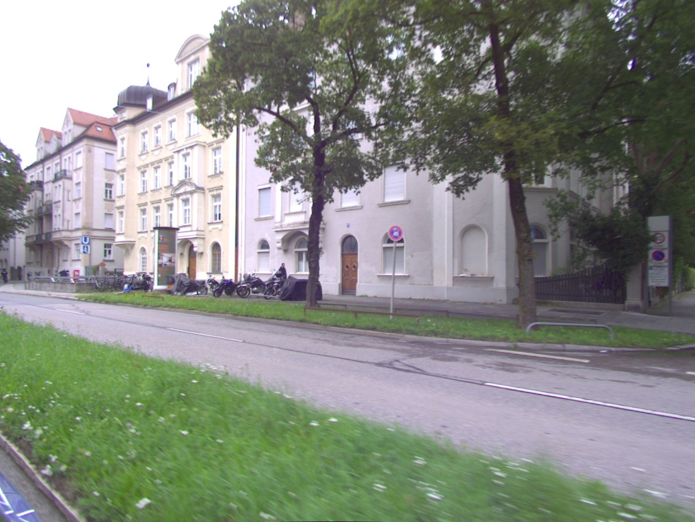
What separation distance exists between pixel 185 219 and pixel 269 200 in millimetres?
10134

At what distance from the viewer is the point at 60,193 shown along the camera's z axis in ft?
174

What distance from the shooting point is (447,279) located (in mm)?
20356

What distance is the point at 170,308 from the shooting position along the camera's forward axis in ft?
57.6

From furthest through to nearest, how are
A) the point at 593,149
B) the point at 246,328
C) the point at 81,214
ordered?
the point at 81,214 → the point at 246,328 → the point at 593,149

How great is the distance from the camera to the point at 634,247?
50.9ft

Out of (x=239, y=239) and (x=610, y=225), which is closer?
(x=610, y=225)

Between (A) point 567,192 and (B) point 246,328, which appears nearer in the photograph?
(B) point 246,328

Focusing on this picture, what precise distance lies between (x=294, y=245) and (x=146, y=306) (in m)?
10.5

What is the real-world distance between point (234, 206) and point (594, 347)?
86.9 ft

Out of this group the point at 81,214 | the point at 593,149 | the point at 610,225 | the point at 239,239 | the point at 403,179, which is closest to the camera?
the point at 593,149

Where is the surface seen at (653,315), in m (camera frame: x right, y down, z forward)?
(10.66, 1.85, 15.52)

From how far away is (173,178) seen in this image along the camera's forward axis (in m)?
35.8

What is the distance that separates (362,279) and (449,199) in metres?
6.37

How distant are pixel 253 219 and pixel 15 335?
76.1 ft

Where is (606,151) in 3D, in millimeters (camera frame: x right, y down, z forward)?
(6260, -2580, 10711)

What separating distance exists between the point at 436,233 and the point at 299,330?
10.9 meters

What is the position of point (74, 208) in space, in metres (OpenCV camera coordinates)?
(-33.48, -6.28, 51.96)

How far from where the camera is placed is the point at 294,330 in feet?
39.4

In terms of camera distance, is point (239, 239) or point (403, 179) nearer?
point (403, 179)

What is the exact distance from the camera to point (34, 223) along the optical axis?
5922 centimetres

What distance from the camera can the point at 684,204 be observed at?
17802mm

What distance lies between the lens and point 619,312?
15.7 meters
